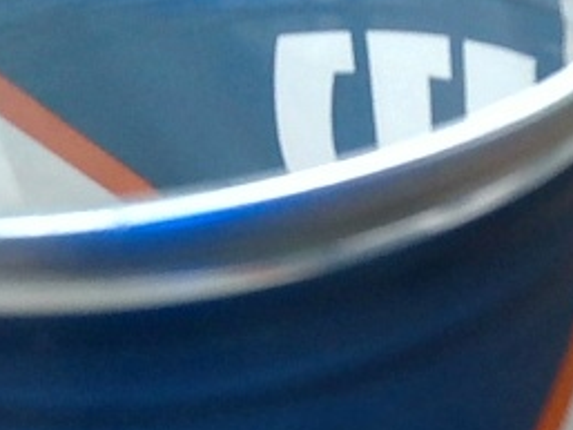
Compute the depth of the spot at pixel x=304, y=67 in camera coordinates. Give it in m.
0.146 m
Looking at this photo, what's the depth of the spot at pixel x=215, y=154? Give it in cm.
15.0 cm
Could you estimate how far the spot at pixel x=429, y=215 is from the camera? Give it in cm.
6.8 cm
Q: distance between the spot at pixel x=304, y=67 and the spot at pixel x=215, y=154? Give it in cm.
2.1 cm
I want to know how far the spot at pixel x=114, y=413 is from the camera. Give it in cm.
7.0 cm
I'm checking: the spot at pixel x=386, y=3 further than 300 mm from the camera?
no
